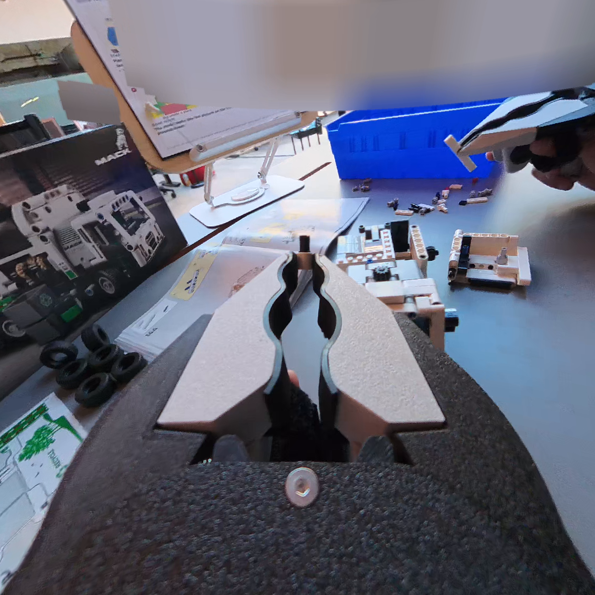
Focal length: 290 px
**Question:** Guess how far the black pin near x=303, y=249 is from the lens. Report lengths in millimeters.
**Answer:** About 139 mm.

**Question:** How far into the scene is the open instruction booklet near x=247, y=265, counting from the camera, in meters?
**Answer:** About 0.347 m.

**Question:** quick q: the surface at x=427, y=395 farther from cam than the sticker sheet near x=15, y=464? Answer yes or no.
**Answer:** No.

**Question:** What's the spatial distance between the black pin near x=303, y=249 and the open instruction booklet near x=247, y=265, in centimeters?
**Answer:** About 21.9 cm.

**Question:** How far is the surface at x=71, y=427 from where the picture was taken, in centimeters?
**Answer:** About 25.6 cm.

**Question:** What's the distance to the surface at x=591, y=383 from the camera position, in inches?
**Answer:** About 7.0 in.

